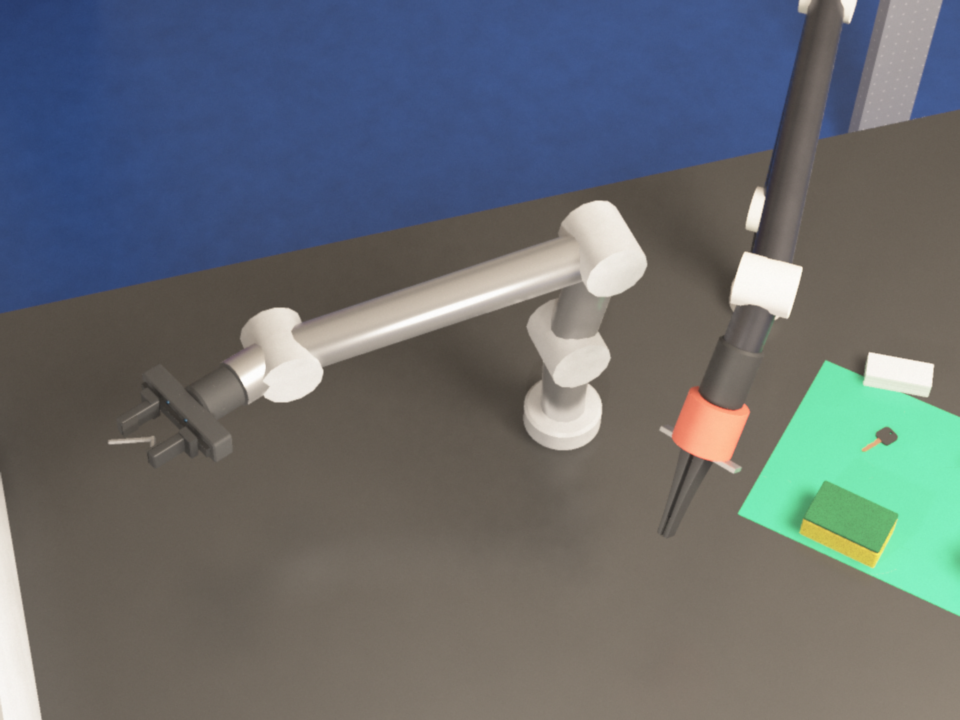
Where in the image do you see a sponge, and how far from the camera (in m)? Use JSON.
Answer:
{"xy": [849, 523], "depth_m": 2.176}

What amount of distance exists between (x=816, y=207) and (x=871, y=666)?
73.3cm

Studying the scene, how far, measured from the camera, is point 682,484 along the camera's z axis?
1.992m

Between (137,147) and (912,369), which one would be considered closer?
(912,369)

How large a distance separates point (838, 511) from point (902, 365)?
26.7 cm

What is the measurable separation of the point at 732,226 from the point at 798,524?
0.500 metres

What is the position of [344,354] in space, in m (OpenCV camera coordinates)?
(-0.157, -0.006, 2.087)

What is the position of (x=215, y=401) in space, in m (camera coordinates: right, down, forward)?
(-0.300, 0.047, 2.039)

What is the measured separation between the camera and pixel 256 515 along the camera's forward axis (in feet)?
7.282

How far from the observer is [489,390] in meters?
2.344

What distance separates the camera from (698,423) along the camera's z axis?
1.937 metres

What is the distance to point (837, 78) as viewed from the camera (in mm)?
3852

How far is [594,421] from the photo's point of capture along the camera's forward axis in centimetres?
227.4

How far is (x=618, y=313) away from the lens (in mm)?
2428

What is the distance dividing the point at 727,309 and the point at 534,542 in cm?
46.1

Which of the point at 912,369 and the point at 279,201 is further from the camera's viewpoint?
the point at 279,201

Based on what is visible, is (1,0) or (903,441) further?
(1,0)

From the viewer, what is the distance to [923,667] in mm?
2101
